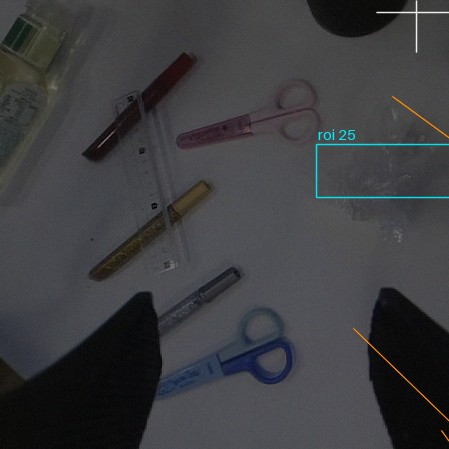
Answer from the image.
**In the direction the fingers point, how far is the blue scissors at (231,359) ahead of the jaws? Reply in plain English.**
Roughly 6.5 inches ahead of the tips.

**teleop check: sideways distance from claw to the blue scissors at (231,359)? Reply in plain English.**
My estimate is 0.8 inches to the left.

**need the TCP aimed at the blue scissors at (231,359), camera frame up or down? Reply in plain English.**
Move the hand down.

